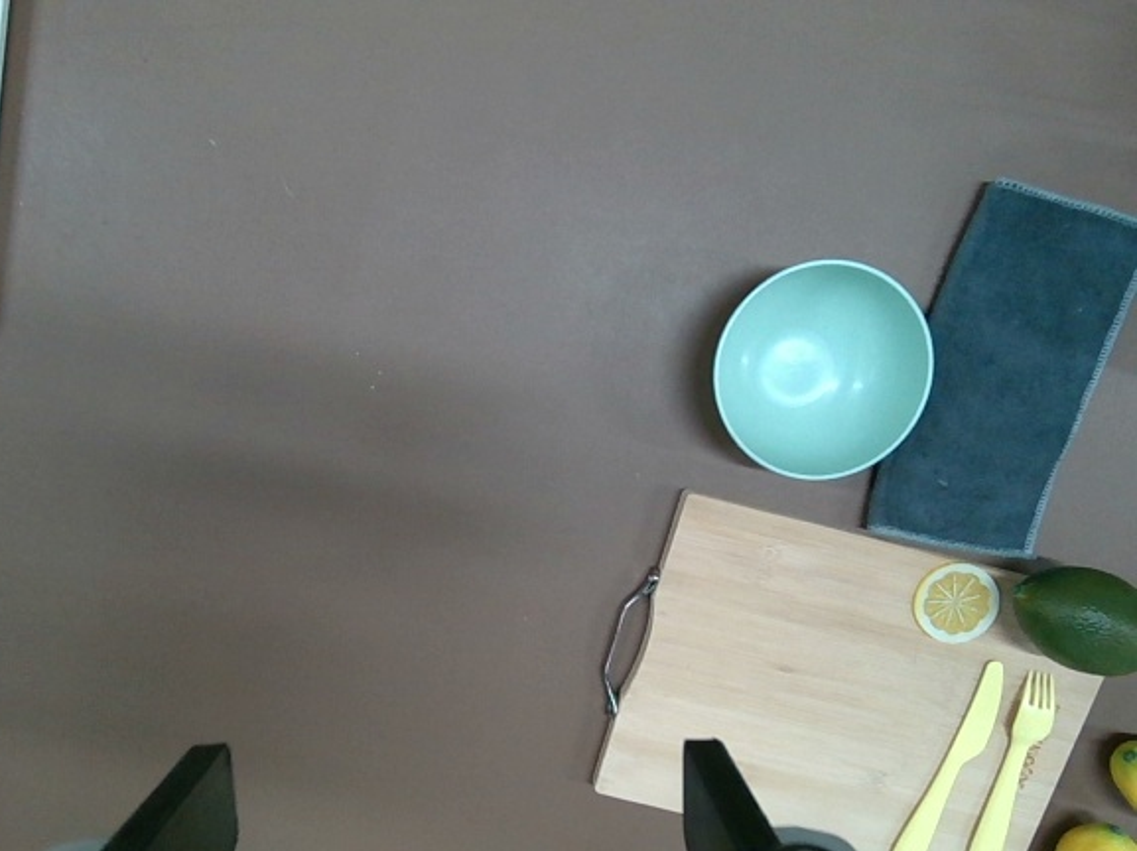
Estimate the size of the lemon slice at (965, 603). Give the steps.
True size: about 5.8 cm
Edges: (913, 603), (998, 603)
Apparent size = 998 - 913 = 85 px
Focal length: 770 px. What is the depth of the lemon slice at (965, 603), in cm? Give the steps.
Depth = focal length * true size / apparent size = 770 * 5.8 / 85 = 52.5 cm
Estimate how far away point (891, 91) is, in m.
0.479
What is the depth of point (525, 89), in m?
0.483
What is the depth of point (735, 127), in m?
0.485
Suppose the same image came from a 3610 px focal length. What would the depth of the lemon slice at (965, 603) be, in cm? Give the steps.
Depth = focal length * true size / apparent size = 3610 * 5.8 / 85 = 246.3 cm
